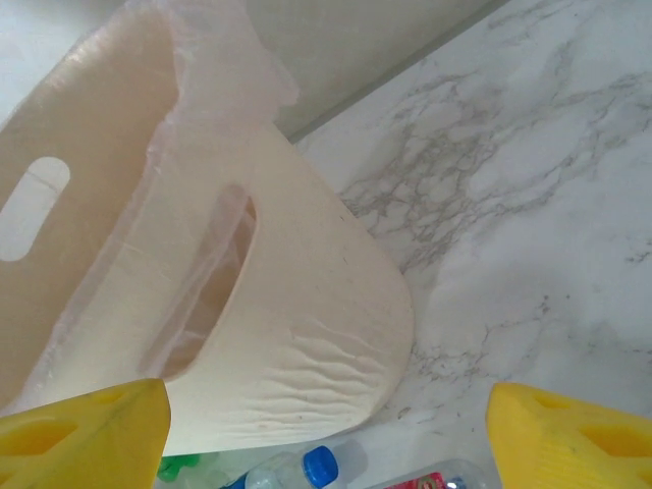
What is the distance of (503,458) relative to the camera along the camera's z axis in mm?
86

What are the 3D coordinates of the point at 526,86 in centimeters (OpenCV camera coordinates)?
(21.1, -17.0, 41.8)

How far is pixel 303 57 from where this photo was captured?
520mm

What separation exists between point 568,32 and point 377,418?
43.8cm

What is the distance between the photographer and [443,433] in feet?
1.091

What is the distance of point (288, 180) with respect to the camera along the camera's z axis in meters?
0.216

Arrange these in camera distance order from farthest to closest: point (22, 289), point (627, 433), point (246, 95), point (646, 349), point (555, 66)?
1. point (555, 66)
2. point (22, 289)
3. point (646, 349)
4. point (246, 95)
5. point (627, 433)

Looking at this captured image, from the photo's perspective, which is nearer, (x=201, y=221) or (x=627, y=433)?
(x=627, y=433)

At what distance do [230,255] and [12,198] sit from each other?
0.813ft

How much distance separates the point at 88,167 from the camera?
331 mm

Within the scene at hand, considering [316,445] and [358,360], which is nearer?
[358,360]

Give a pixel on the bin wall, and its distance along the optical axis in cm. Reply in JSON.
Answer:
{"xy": [306, 346], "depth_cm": 23.2}

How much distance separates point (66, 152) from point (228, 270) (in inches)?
9.33

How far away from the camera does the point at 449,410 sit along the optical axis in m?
0.337

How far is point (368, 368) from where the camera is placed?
305 millimetres

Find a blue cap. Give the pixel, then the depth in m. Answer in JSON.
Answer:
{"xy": [320, 467], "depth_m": 0.339}

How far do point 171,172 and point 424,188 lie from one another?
33.8cm

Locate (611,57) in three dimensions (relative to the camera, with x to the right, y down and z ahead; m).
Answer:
(0.274, -0.183, 0.381)

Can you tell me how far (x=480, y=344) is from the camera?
344 millimetres
